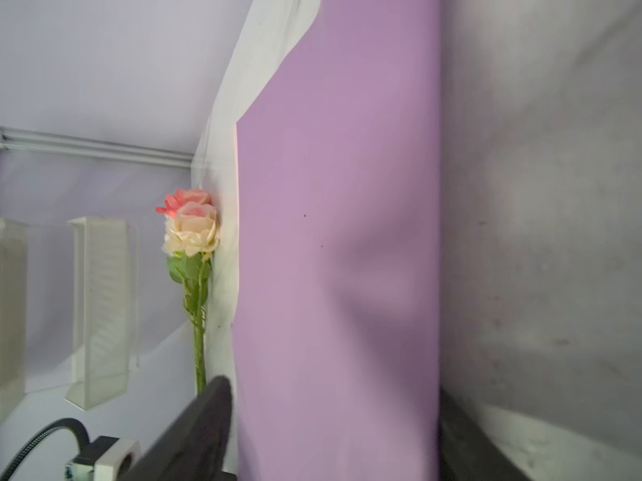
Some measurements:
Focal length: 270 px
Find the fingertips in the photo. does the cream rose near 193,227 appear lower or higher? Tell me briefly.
In the photo, the cream rose near 193,227 appears higher than the fingertips.

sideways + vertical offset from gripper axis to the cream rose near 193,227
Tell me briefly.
You'd move 16.6 cm left and 7.2 cm down.

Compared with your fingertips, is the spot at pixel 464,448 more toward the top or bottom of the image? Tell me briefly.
The spot at pixel 464,448 is closer to the bottom edge than the fingertips.

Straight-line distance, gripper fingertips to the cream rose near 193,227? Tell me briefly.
Roughly 32.6 cm.

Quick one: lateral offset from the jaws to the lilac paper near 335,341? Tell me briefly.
Estimate: 1.0 cm right.

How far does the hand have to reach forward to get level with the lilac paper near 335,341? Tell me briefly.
Still 3.3 cm.

